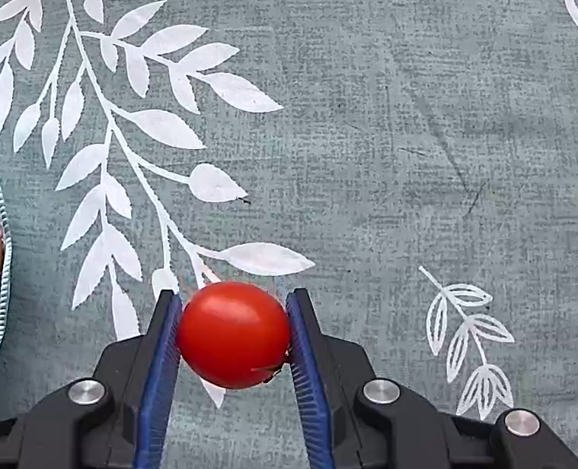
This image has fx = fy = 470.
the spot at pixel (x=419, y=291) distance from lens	203 millimetres
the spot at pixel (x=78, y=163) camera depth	233 millimetres
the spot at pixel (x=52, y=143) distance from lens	237 millimetres
